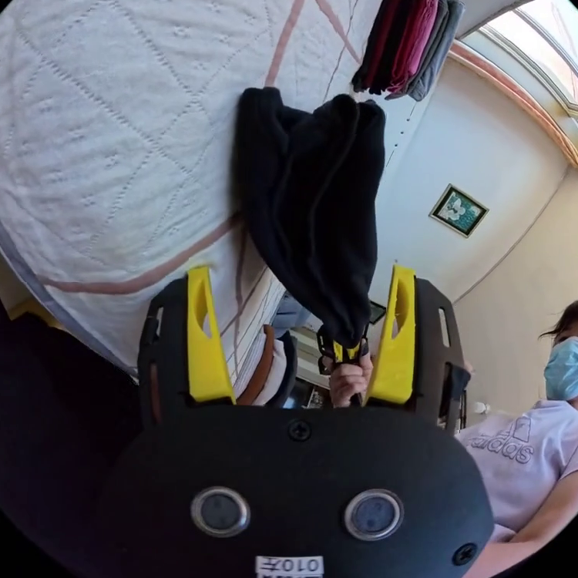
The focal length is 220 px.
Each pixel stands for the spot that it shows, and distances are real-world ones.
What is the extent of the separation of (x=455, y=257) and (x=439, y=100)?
1599 mm

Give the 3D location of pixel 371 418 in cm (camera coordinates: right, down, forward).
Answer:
(2.2, 3.6, 5.1)

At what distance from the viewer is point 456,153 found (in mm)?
1206

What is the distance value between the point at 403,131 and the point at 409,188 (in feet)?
1.74

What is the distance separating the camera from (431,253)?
2022 mm

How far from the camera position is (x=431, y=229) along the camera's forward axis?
5.997ft

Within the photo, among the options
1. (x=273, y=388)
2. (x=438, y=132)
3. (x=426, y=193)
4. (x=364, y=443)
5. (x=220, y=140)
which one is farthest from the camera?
(x=426, y=193)

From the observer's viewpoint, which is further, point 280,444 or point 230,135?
point 230,135

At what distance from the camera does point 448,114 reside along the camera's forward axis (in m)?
1.00

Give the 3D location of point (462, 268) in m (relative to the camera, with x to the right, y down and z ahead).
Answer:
(1.982, -0.181, 1.983)

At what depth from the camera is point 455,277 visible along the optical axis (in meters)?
2.11

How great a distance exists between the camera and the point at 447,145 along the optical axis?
3.915 ft

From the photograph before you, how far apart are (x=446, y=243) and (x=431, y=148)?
3.329 ft

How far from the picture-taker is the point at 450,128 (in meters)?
1.08

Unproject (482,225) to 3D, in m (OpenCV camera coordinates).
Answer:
(1.886, -0.562, 1.529)

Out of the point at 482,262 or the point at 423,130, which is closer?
the point at 423,130

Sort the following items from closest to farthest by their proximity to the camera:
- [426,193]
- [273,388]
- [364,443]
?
[364,443] → [273,388] → [426,193]

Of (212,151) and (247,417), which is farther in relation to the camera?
(212,151)

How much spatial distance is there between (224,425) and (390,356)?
5.9cm

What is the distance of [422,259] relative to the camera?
2.13 meters

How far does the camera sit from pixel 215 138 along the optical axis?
8.2 centimetres

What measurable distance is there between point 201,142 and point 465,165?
2.12 m
